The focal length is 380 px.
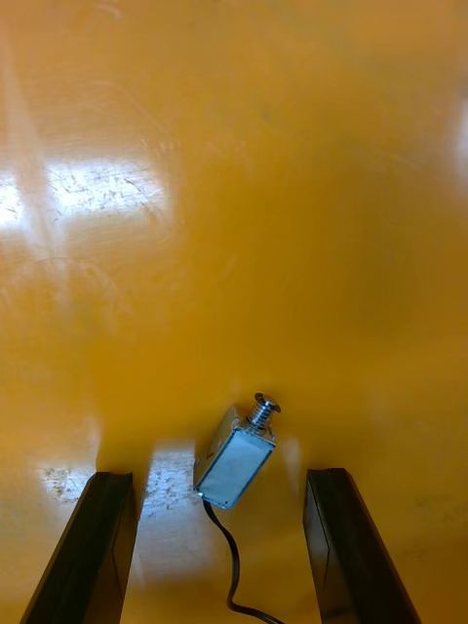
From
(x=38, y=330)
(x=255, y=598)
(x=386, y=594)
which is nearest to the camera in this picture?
(x=386, y=594)

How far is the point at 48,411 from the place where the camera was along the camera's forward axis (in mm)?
94

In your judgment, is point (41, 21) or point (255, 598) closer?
point (41, 21)

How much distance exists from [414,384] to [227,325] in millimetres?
50

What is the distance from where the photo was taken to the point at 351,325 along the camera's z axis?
0.300 feet

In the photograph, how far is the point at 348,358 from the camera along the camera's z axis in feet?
0.307

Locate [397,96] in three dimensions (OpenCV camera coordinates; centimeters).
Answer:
(3.6, -4.3, 7.8)

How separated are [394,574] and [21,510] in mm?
92

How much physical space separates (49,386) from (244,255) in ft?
0.185

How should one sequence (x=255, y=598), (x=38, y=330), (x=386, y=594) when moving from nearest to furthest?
(x=386, y=594) < (x=38, y=330) < (x=255, y=598)

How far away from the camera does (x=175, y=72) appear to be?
0.076 m

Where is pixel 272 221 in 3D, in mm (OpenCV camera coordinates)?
(10, -18, 84)

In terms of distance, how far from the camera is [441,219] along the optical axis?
8.6 centimetres

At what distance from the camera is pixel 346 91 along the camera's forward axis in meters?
0.078

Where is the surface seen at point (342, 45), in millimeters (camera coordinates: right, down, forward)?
(24, -51, 76)

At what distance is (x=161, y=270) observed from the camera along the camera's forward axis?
0.282ft

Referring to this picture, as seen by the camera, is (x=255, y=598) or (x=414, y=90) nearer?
(x=414, y=90)

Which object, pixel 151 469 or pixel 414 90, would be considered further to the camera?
pixel 151 469

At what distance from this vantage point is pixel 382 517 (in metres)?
0.107

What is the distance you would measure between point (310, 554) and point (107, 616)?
47 millimetres

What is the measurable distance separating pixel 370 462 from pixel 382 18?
103mm

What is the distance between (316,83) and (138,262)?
0.172 ft

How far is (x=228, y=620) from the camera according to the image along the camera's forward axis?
0.379ft
